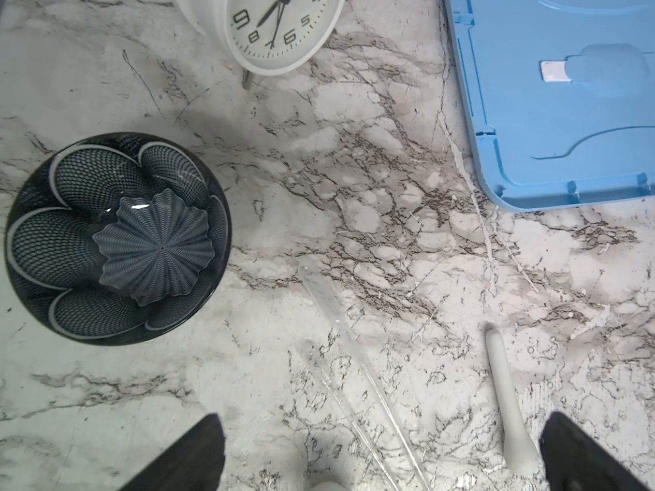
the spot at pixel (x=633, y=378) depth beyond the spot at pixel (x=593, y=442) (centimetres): 17.1
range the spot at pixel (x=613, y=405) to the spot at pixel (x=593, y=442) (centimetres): 25.8
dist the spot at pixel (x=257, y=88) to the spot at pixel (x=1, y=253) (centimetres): 20.8
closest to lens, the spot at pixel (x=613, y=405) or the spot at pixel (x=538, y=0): spot at pixel (x=613, y=405)
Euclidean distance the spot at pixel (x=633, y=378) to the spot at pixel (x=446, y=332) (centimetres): 17.2
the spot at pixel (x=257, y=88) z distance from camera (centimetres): 28.0
